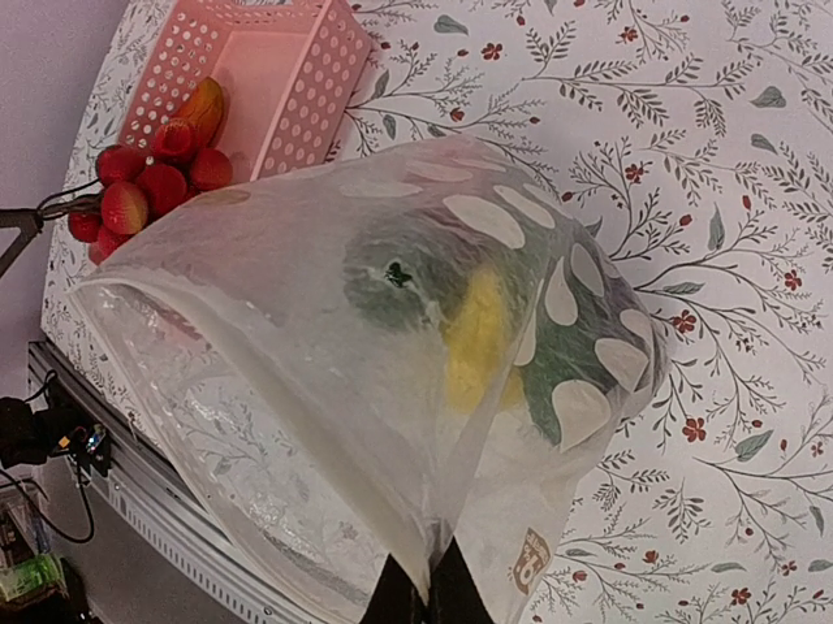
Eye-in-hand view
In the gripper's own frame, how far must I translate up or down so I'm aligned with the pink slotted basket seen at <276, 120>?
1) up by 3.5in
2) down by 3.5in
1
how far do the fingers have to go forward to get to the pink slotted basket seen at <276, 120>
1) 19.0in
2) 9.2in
2
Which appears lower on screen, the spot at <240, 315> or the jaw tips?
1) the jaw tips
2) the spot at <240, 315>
1
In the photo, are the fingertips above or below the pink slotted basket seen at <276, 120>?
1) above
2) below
2
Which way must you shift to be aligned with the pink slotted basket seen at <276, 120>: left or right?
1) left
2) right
1
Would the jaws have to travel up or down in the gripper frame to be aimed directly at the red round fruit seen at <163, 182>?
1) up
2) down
1
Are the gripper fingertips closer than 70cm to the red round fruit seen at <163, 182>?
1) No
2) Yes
2
